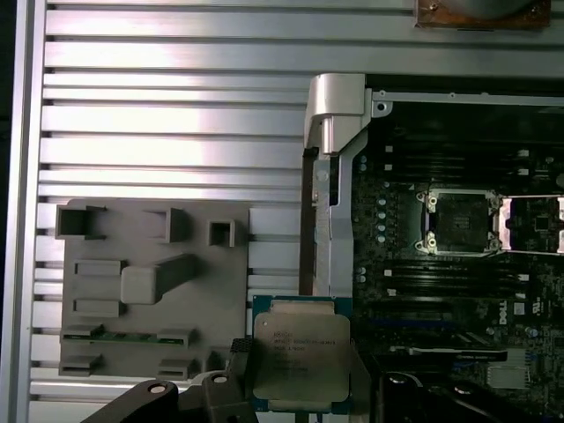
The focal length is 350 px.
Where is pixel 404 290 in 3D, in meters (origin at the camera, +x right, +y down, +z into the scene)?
(0.139, 0.084, 0.390)

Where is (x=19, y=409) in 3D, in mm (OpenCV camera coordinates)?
(-312, 233, 415)

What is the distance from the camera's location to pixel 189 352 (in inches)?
16.03

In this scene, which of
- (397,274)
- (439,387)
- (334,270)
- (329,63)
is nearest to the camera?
(439,387)

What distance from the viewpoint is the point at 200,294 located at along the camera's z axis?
1.345ft

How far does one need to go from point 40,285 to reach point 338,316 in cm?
41.6

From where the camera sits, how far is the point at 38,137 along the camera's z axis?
42.5cm

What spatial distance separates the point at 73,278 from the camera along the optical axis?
412 mm

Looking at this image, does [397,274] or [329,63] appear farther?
[329,63]

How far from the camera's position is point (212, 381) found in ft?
0.35

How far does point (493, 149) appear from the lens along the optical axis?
39.0 centimetres

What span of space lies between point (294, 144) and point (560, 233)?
0.29 metres

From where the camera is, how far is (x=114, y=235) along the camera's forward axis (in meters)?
0.41

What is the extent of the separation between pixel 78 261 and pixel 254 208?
0.21 metres

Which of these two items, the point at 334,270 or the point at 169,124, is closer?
the point at 334,270

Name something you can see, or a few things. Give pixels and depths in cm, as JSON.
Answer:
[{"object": "fixture", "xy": [151, 292], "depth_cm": 27.1}, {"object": "cpu", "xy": [300, 353], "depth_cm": 15.2}]

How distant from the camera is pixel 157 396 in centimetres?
9.7

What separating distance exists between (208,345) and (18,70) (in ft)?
1.34
